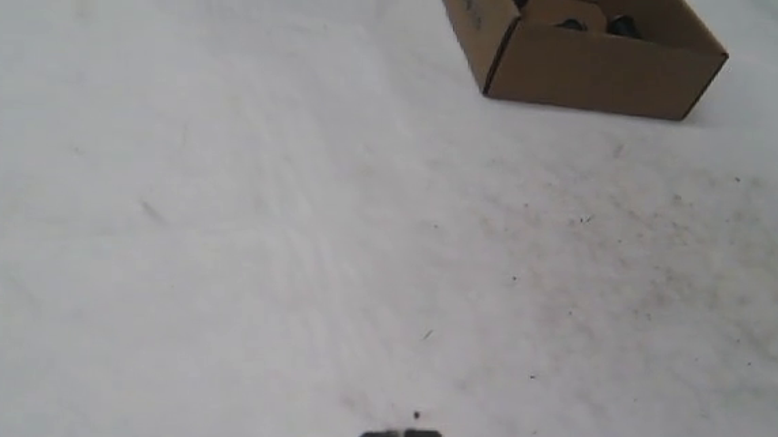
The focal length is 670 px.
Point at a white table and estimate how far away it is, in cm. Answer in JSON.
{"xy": [203, 243], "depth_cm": 27.7}
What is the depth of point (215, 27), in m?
0.379
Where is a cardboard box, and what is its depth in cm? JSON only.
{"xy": [599, 66], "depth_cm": 40.7}
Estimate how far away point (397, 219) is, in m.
0.316
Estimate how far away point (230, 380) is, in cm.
23.9
